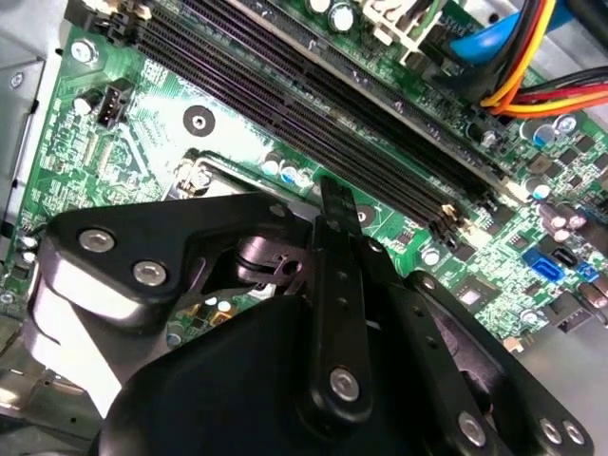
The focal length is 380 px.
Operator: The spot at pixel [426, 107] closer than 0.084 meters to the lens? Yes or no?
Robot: no
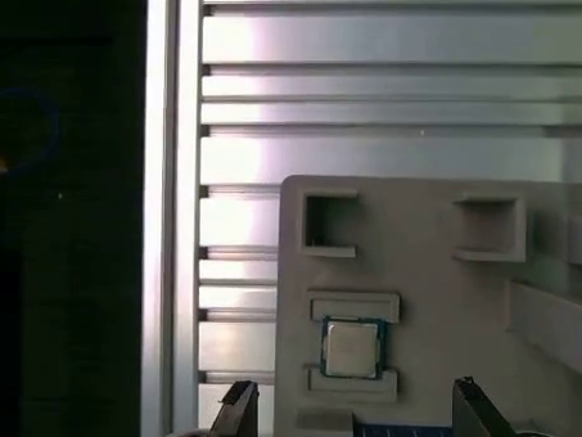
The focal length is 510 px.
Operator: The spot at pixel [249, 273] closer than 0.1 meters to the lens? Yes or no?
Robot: no
